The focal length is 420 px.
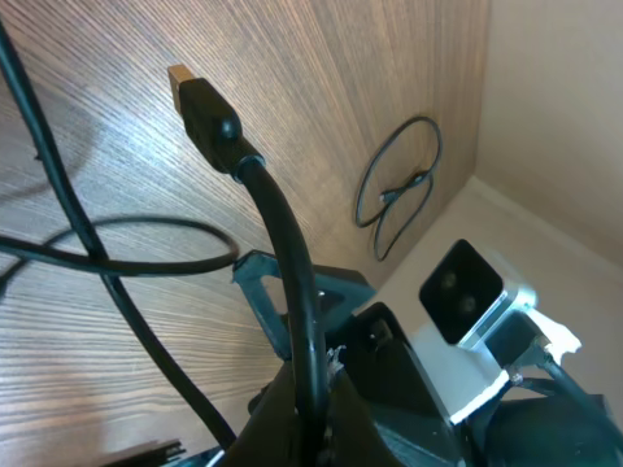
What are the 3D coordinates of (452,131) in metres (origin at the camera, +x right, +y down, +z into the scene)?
(0.229, -0.165, 0.680)

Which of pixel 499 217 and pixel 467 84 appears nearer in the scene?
pixel 467 84

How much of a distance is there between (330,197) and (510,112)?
374 millimetres

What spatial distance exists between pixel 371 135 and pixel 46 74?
347 mm

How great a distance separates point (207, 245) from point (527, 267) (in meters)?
0.758

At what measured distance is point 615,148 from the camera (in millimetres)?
576

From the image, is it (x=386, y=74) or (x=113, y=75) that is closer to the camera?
(x=113, y=75)

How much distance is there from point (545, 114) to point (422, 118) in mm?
208

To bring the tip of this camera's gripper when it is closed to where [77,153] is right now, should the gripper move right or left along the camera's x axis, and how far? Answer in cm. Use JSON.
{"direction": "left", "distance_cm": 13.2}

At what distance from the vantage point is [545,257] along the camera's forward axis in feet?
2.907

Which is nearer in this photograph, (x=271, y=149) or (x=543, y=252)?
(x=271, y=149)

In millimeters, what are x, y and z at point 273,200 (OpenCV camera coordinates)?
(-8, -7, 92)

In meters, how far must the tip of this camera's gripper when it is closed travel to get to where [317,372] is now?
0.022

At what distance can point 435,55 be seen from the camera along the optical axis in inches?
18.88

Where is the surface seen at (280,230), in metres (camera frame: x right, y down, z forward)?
(-0.006, -0.001, 0.088)

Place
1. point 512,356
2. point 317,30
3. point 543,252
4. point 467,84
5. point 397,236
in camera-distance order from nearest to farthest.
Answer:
point 512,356 → point 317,30 → point 467,84 → point 397,236 → point 543,252

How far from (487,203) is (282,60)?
0.768 meters

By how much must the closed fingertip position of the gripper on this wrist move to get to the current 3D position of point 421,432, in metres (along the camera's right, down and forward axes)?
(0.038, 0.036, 0.052)

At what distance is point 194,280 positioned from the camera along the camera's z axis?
39.9 centimetres

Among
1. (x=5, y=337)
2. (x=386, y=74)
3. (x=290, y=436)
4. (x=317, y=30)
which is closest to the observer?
(x=290, y=436)

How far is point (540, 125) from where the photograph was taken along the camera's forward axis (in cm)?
64.5

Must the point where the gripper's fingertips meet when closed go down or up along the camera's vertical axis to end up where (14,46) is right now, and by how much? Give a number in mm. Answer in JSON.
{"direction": "up", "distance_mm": 117}

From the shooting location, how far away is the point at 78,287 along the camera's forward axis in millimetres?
299

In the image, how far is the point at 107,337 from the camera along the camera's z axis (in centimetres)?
35.6

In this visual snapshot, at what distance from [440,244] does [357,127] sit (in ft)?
1.913

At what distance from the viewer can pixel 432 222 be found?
944 millimetres

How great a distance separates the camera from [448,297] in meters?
0.197
